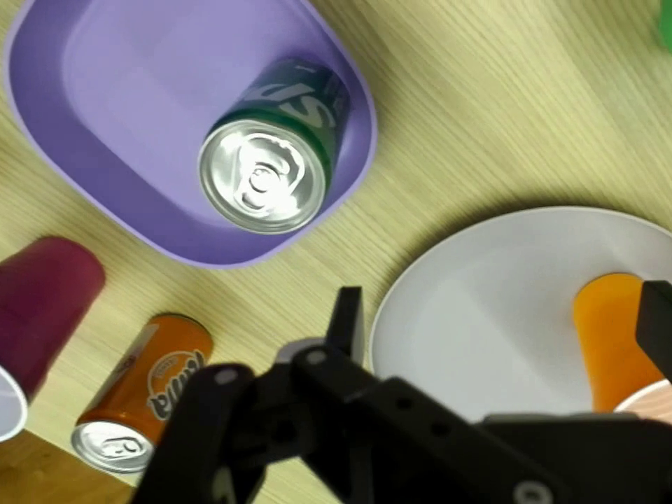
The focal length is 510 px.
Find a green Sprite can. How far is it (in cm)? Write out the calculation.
Position in the image: (271, 145)
Endpoints: (213, 127), (335, 161)
Span in pixels = √((335 − 213)² + (161 − 127)²) = 127 px
Real span ≈ 5.1 cm
Depth = focal length × real span / span in pixels = 510 × 5.1 / 127 = 20.5 cm
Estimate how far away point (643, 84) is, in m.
0.297
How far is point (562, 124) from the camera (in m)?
0.311
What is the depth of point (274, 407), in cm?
10.4
